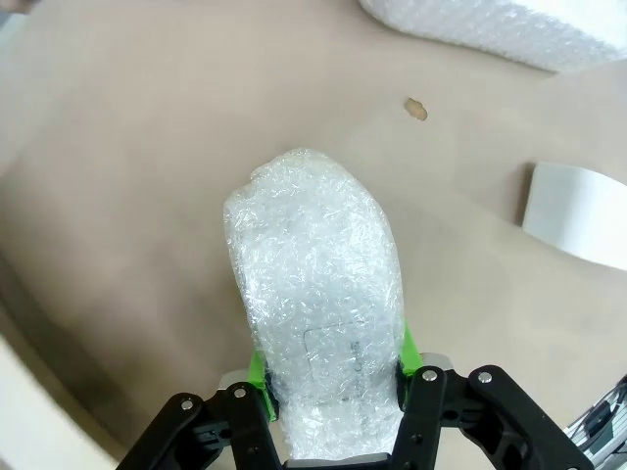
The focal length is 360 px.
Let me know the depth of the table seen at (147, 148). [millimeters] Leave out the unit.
202
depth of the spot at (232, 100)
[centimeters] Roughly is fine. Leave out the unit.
20
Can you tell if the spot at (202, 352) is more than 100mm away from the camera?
Yes
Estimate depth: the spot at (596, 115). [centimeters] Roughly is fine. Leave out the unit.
20
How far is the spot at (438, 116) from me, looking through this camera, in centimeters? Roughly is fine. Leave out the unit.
20
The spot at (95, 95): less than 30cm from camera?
Yes
